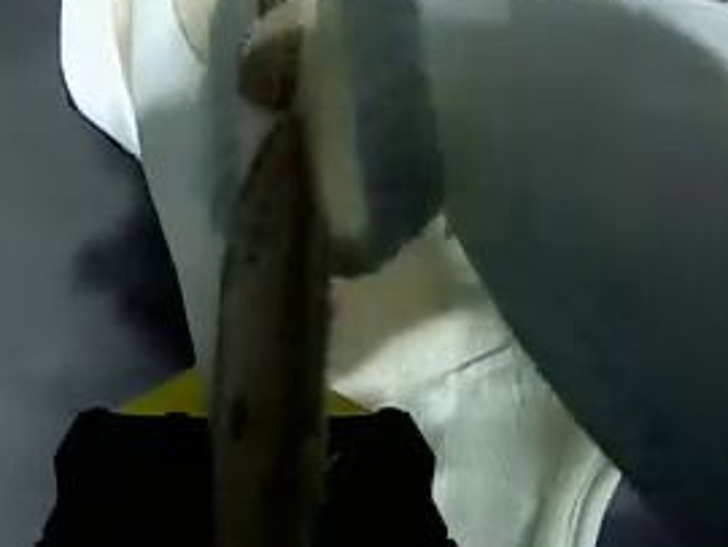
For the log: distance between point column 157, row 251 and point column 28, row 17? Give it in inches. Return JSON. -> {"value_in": 4.2}
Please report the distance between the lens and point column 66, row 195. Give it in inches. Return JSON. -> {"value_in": 7.5}
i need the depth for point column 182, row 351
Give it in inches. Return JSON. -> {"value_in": 8.3}
